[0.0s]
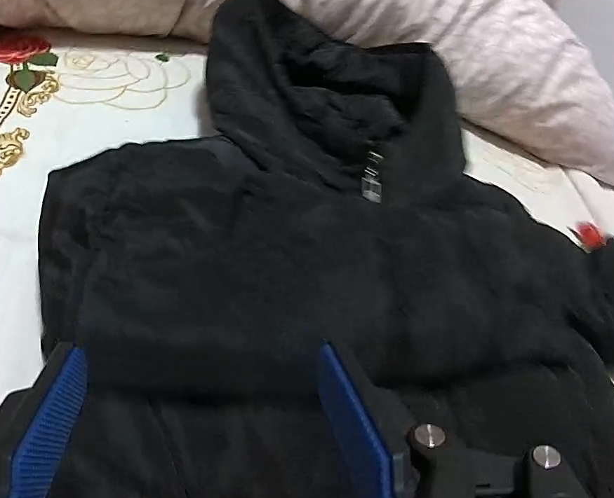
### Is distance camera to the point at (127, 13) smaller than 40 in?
Yes

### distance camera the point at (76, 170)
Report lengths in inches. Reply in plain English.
Its depth is about 9.6 in.

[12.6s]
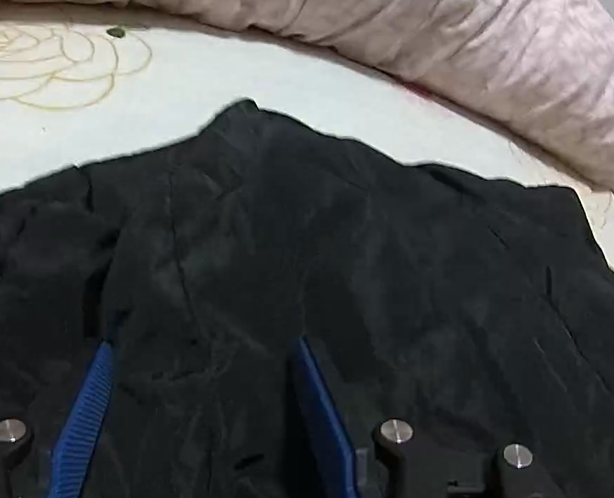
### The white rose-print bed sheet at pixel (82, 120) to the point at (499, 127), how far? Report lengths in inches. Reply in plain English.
They're about 18.8 in apart.

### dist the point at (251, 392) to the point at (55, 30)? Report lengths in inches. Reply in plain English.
I'd say 13.8 in.

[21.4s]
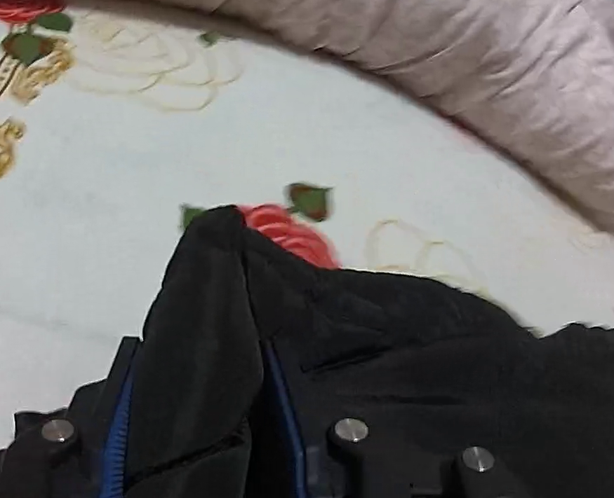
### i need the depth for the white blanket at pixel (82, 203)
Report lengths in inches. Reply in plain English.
8.6 in from the camera.

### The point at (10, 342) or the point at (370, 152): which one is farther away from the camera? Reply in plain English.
The point at (370, 152).

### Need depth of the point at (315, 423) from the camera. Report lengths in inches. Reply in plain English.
Estimated at 3.5 in.

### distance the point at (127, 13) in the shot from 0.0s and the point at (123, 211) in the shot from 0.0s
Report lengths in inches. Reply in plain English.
That's roughly 14.4 in.

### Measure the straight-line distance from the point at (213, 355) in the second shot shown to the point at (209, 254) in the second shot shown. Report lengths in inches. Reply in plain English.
~1.2 in

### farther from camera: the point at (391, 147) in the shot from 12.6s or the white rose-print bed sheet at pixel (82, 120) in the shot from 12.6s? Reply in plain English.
The point at (391, 147) in the shot from 12.6s is farther.

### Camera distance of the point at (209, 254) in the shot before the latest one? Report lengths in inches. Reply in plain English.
Estimated at 5.0 in.

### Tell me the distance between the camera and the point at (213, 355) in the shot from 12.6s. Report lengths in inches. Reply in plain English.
4.5 in, roughly.

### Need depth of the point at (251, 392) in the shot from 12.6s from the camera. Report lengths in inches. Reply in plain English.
4.4 in or so.

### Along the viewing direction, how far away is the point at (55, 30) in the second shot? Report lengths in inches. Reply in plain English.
It's roughly 11.5 in from the lens.

